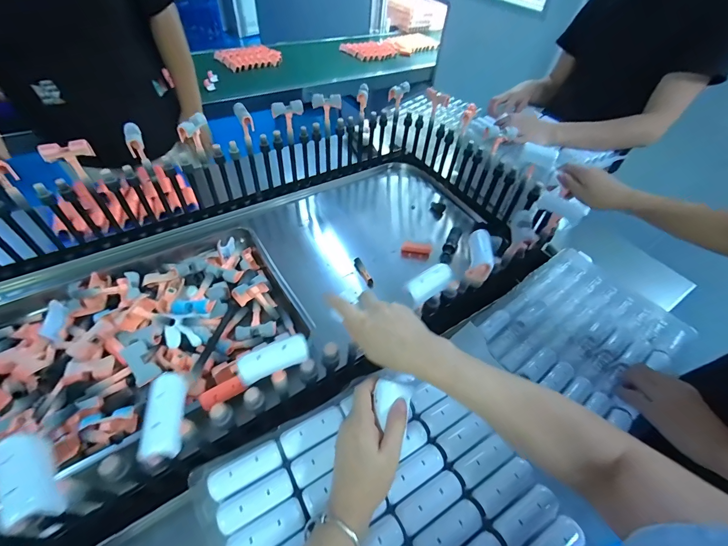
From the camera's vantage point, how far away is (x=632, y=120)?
831mm

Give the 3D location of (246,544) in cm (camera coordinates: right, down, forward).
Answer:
(-11.3, 26.0, 31.4)

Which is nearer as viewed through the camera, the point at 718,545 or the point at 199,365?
the point at 718,545

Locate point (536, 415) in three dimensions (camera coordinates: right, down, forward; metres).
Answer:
(0.163, 0.135, 0.309)

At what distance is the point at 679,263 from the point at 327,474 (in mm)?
981

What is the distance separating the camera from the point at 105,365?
584 millimetres

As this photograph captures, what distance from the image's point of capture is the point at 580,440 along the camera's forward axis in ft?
0.966

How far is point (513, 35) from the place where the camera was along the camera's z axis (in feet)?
5.247

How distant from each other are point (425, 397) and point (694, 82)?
0.959 meters

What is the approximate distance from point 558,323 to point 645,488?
379mm

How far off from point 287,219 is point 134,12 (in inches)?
25.08

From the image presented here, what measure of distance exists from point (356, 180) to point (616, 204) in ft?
2.503

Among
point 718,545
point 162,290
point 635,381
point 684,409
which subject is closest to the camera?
point 718,545

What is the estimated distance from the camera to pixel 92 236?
0.773 m

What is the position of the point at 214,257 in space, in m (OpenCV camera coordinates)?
(-0.353, -0.038, 0.770)

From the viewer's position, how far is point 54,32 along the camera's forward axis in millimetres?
737

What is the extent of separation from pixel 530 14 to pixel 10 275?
2053mm

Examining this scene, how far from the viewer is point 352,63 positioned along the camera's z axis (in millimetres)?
2016

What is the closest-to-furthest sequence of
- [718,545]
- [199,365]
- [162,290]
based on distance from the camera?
[718,545], [199,365], [162,290]

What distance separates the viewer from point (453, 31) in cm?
184.7

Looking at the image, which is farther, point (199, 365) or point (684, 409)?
point (199, 365)

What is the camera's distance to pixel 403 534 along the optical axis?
33.3 cm

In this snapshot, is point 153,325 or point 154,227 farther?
point 154,227
